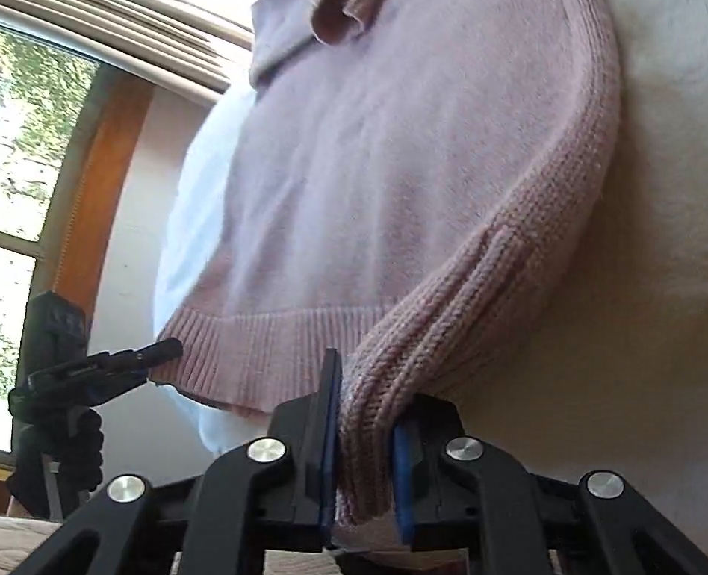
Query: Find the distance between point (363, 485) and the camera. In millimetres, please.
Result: 96mm
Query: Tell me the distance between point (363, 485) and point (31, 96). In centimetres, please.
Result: 158cm
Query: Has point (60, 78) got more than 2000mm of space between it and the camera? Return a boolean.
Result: false
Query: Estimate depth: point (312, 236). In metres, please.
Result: 0.29m
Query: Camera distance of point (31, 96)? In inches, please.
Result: 43in
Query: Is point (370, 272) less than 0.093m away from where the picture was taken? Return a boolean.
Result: false
